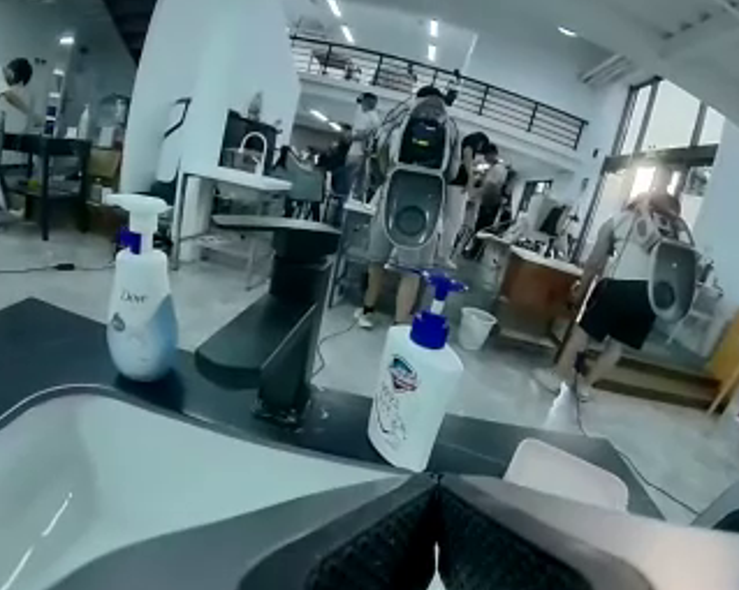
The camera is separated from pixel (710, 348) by 2.58 meters.
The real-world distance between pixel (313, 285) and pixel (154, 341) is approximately 0.17 meters.
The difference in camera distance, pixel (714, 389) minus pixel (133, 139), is -0.70 meters.
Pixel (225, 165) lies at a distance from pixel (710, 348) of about 5.07 meters.
